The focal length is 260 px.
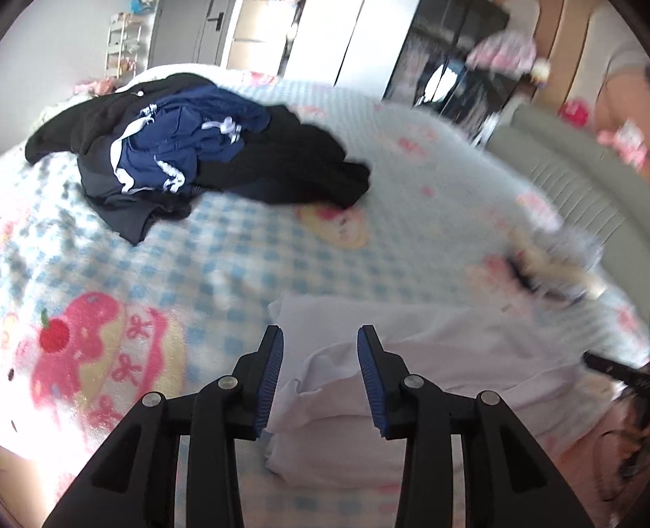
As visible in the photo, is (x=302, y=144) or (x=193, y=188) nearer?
(x=193, y=188)

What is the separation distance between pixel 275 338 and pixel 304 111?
812mm

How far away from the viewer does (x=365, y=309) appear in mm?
231

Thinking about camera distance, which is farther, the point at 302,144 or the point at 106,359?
the point at 302,144

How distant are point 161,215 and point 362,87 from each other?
1.967m

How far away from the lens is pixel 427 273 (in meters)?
0.326

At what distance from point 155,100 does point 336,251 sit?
37.0 centimetres

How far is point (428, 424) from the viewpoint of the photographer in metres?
0.057

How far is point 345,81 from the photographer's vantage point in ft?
5.318

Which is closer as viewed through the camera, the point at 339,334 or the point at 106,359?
the point at 106,359

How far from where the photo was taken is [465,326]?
242 millimetres

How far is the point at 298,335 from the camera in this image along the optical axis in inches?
7.72

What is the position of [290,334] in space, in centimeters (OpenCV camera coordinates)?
(-2.6, 5.4, 19.5)

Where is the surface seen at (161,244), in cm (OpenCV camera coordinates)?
(-16.5, -2.0, 22.8)

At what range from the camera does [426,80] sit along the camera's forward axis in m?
1.598

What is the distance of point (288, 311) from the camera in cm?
20.8

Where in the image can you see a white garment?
[413,366]

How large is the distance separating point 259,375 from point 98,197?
34.5 cm
